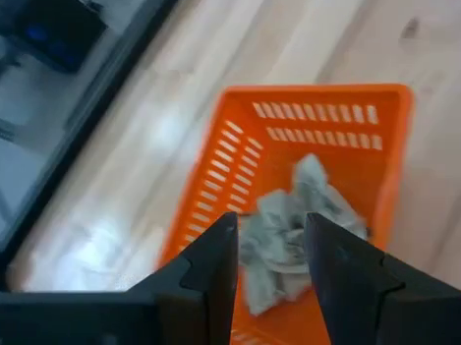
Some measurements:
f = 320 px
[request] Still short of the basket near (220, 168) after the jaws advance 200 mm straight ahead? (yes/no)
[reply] No
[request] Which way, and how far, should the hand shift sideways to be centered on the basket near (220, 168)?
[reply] 2.5 cm to the left
